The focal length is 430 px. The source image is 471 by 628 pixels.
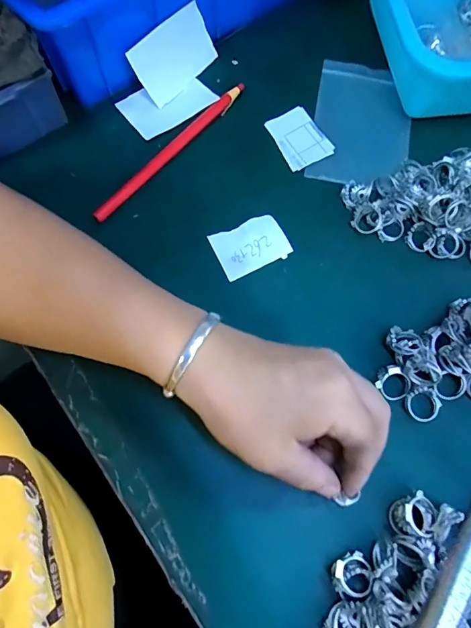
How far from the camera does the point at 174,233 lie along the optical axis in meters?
0.320

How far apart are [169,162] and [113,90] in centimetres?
8.7

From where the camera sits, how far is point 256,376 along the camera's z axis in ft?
0.677

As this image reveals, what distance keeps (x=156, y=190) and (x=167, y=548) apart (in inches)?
9.80

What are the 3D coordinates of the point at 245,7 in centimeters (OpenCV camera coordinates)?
(0.8, -26.7, 37.1)

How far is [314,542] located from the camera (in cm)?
25.2

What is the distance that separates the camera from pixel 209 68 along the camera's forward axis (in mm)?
369

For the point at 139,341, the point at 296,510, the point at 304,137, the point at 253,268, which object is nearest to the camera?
the point at 139,341

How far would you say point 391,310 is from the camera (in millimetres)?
303

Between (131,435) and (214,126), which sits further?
(214,126)

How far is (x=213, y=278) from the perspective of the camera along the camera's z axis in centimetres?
30.7

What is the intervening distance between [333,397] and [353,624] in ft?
0.440

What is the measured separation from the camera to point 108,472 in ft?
0.861

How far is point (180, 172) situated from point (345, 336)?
0.585ft

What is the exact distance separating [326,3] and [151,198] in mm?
271

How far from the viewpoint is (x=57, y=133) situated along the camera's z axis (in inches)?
13.84

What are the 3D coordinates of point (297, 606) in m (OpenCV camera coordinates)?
(0.035, 0.167, 0.243)

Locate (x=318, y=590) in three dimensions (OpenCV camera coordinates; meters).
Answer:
(0.048, 0.159, 0.245)

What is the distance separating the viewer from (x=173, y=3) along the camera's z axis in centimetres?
32.2

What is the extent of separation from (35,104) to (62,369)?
193 millimetres

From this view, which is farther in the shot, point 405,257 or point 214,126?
point 214,126

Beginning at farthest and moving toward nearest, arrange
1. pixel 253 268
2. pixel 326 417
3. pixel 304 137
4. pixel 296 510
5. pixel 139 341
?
pixel 304 137
pixel 253 268
pixel 296 510
pixel 139 341
pixel 326 417

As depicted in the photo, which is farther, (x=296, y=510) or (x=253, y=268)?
(x=253, y=268)
